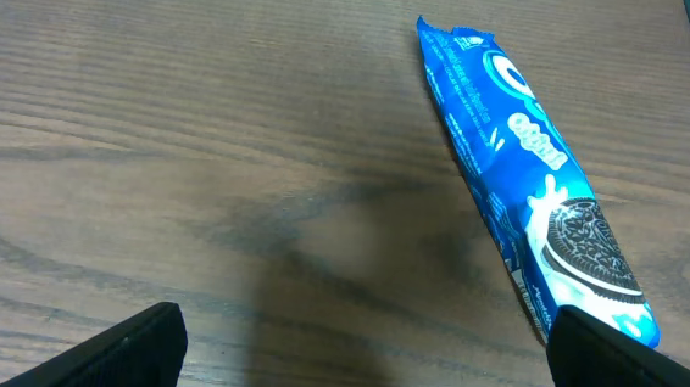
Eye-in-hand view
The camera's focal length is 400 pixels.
Q: how much further does the gripper need to advance to be level with the blue Oreo pack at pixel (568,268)
Use cm.
A: 5.5 cm
Q: what's the side-to-side gap from the fingers to the blue Oreo pack
Use cm.
A: 8.2 cm right
